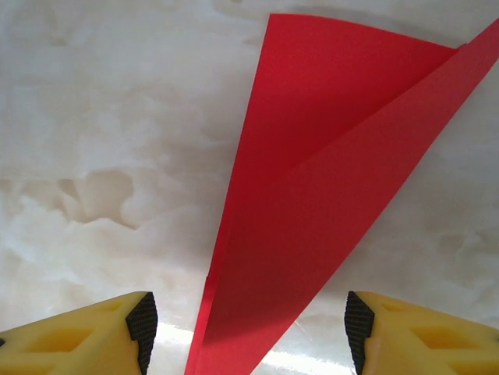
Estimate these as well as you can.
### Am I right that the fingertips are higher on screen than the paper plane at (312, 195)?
no

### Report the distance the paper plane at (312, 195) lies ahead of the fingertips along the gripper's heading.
1.6 inches

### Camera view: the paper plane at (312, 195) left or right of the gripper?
right

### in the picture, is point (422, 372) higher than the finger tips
no

